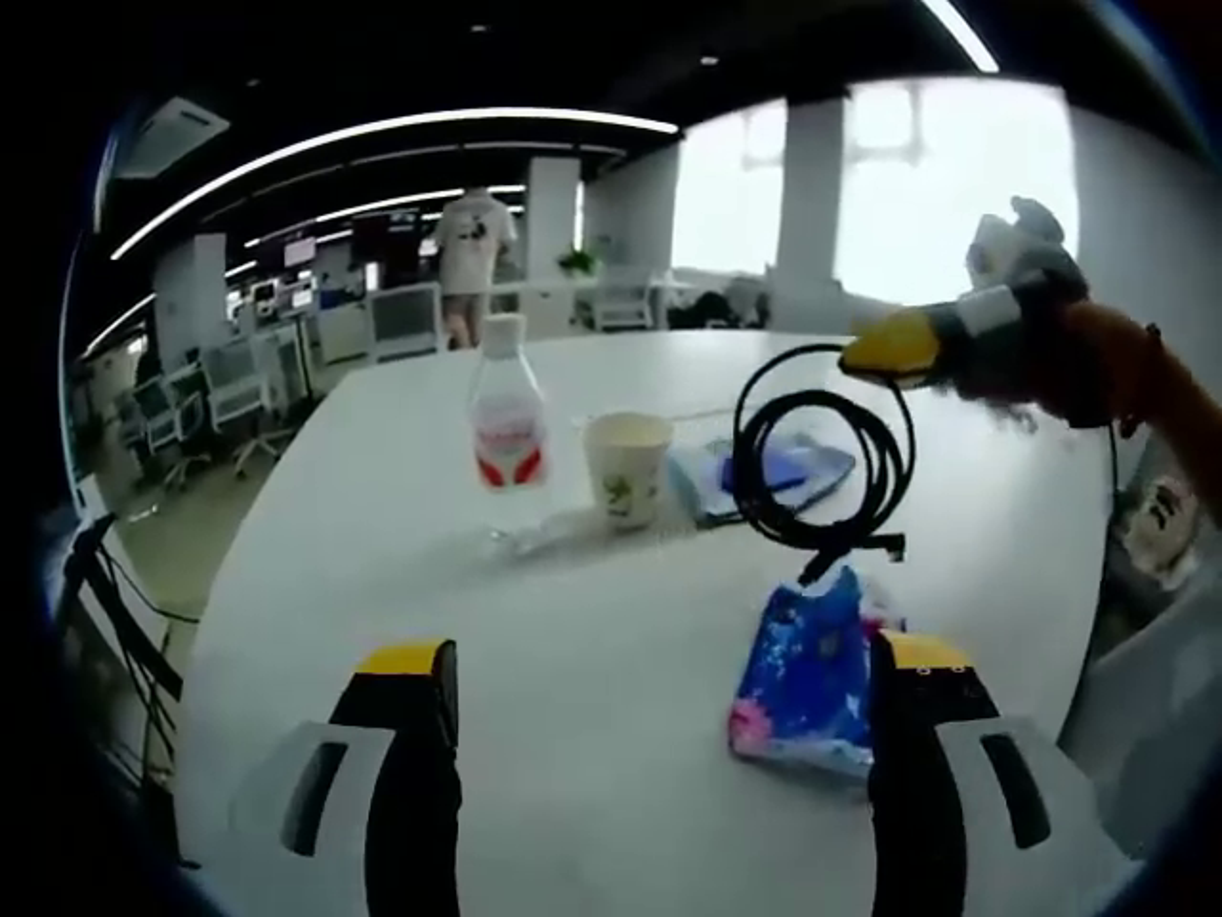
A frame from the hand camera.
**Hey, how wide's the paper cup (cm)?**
5.5

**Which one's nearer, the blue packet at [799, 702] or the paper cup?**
blue packet

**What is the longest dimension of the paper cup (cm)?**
9.9

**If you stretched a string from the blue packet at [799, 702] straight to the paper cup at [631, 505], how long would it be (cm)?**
19.6

